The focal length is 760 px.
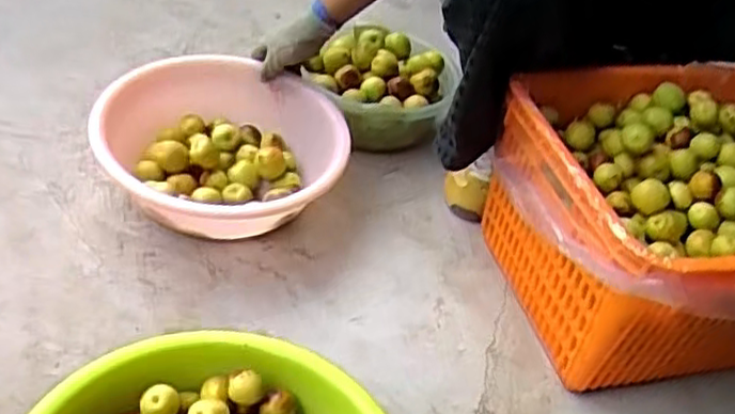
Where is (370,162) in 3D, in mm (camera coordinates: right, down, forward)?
(4, -74, 1273)

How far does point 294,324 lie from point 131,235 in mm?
254

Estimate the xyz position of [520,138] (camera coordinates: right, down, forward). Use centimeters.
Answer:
(19.9, -9.0, 99.4)

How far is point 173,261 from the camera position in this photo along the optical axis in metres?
1.002

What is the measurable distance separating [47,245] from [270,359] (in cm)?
42.8

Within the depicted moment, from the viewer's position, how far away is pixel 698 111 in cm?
102.7

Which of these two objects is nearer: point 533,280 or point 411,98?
point 533,280

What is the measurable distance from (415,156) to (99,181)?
520 mm

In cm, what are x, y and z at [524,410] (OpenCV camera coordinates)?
(19.0, 24.7, 92.8)

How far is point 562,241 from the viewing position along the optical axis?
2.947ft

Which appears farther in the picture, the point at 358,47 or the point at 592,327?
the point at 358,47

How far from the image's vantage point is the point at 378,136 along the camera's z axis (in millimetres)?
1272

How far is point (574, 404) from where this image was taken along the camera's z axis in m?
0.946

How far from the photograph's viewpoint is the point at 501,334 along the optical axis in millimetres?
1010

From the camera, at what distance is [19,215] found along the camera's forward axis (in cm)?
101.8

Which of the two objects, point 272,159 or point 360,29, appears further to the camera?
point 360,29

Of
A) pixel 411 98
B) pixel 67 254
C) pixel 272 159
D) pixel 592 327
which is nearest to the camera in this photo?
pixel 592 327

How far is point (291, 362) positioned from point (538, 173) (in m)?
0.413

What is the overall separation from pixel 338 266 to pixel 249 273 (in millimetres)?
125

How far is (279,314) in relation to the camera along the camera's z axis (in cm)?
95.9

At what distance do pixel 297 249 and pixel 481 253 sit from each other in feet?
0.885

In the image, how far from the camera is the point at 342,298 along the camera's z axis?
3.304ft

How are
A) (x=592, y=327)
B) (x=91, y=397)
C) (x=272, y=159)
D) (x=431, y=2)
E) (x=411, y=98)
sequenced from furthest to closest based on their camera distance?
(x=431, y=2)
(x=411, y=98)
(x=272, y=159)
(x=592, y=327)
(x=91, y=397)
